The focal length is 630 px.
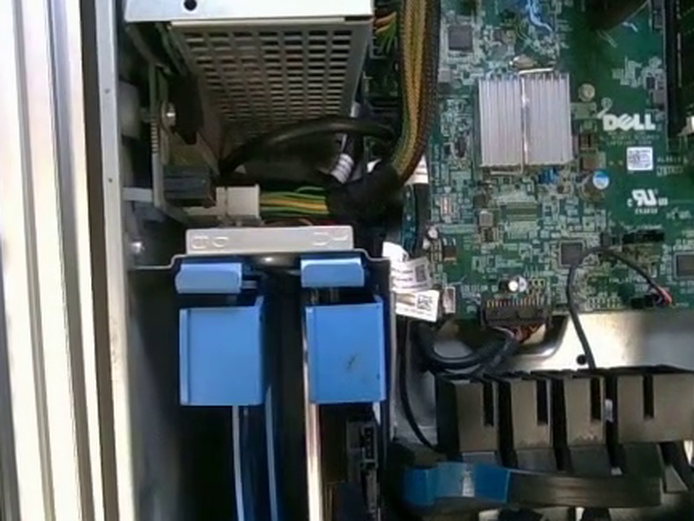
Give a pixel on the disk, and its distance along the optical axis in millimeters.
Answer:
(343, 347), 169 millimeters

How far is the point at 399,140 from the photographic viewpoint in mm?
239

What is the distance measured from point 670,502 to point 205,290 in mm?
189

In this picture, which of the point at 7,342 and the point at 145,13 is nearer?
the point at 145,13

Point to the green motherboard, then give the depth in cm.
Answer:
[582, 159], 31.7 cm

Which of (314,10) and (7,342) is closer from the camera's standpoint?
(314,10)

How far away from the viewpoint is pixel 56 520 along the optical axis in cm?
31.7

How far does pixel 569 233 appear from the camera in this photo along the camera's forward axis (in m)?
0.317

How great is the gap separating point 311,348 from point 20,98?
0.816ft

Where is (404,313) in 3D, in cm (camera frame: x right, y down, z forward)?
(2.3, 2.1, 25.0)

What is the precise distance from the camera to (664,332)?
0.330 metres

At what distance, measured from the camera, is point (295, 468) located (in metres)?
0.205

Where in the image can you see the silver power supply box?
(244,15)

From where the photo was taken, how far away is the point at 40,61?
1.074ft

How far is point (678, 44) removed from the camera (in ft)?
1.040

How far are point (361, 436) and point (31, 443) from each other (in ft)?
0.742

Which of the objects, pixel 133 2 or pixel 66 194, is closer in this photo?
pixel 133 2

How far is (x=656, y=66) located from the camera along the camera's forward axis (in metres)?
0.324

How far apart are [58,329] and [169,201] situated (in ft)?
0.573

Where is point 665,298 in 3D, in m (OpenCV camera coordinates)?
(0.149, 0.018, 0.299)
